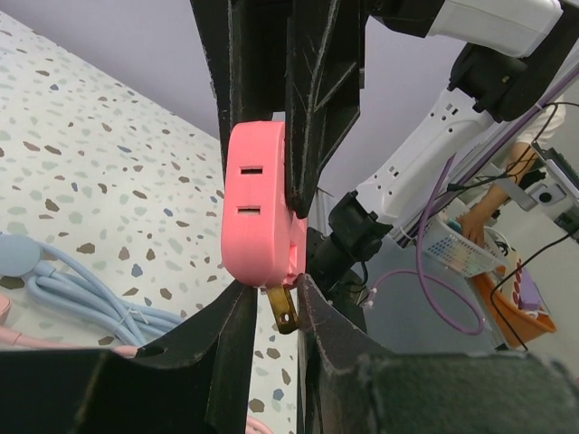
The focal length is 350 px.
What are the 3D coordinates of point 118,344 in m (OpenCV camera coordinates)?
(-0.165, 0.117, 0.327)

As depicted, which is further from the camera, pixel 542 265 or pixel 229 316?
pixel 542 265

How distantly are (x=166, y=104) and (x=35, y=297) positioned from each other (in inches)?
21.01

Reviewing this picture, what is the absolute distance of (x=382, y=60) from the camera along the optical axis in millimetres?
693

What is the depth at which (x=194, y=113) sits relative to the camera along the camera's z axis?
752 mm

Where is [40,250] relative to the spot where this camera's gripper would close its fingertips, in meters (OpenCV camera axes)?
(-0.220, 0.003, 0.163)

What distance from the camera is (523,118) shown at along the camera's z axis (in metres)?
0.688

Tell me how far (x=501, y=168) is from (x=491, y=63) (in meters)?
0.457

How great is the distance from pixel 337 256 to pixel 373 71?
394 millimetres

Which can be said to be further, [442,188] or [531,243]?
[531,243]

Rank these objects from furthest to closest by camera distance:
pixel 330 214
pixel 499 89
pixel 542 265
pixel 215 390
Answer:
1. pixel 542 265
2. pixel 330 214
3. pixel 499 89
4. pixel 215 390

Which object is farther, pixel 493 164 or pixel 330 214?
pixel 493 164

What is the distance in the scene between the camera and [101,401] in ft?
0.124

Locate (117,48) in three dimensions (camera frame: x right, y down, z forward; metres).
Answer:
(-0.350, -0.337, 0.686)

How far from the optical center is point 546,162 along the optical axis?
2.010 ft

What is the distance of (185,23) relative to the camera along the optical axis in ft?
2.175

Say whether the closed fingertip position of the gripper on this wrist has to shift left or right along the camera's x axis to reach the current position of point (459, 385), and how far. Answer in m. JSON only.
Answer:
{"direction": "right", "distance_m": 0.023}

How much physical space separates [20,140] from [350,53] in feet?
1.529

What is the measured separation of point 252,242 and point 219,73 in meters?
0.065

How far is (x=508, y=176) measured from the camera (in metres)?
0.794

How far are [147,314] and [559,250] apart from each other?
8.347 feet

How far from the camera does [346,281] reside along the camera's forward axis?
600 mm

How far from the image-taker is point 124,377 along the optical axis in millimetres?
40

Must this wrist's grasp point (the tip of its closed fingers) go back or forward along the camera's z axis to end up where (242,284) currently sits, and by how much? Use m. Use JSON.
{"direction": "back", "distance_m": 0.026}

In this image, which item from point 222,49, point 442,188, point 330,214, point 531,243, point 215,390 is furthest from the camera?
point 531,243

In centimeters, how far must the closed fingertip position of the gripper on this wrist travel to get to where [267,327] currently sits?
32.4

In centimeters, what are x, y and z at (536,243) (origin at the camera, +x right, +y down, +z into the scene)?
(172.6, 17.0, 249.1)
